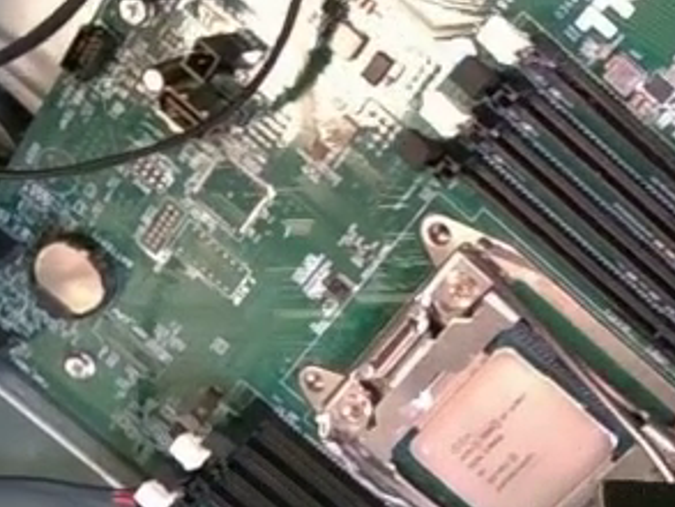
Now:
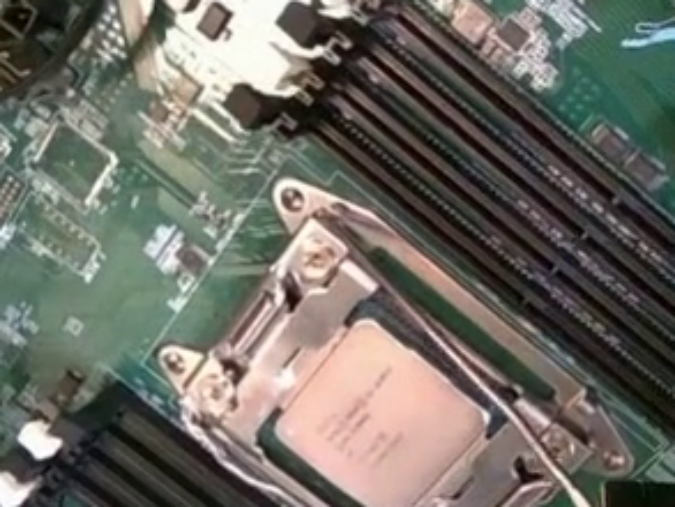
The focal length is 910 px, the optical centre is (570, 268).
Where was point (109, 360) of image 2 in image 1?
[250, 378]
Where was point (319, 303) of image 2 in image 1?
[461, 331]
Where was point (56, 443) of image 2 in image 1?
[204, 455]
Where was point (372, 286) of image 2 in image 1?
[514, 318]
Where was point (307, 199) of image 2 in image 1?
[453, 234]
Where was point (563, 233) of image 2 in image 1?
out of view
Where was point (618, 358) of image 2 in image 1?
out of view
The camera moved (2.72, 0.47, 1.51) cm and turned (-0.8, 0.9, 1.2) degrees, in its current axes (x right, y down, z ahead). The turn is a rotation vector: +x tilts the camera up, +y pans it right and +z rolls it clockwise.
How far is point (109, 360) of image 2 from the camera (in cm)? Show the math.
Same point in image 1: (250, 378)
Lens distortion: small
Without the rotation = (250, 378) rotated by (0.8, -0.9, -1.2) degrees = (237, 373)
Parallax in x = 237 - 109 = 128 px
Pixels from centre = 237 - 570 = -333 px
Depth = (focal length · move right - pixels from centre · move ahead) / parallax = (910 · 2.72 - (-333) · 1.51) / 128 = (2475.2 - (-502.83)) / 128 = 2978.03 / 128 = 23.3 cm
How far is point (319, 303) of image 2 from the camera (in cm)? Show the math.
Same point in image 1: (461, 331)
Lens distortion: small
Without the rotation = (461, 331) rotated by (0.8, -0.9, -1.2) degrees = (448, 321)
Parallax in x = 448 - 319 = 129 px
Pixels from centre = 448 - 570 = -122 px
Depth = (focal length · move right - pixels from centre · move ahead) / parallax = (910 · 2.72 - (-122) · 1.51) / 129 = (2475.2 - (-184.22)) / 129 = 2659.42 / 129 = 20.6 cm
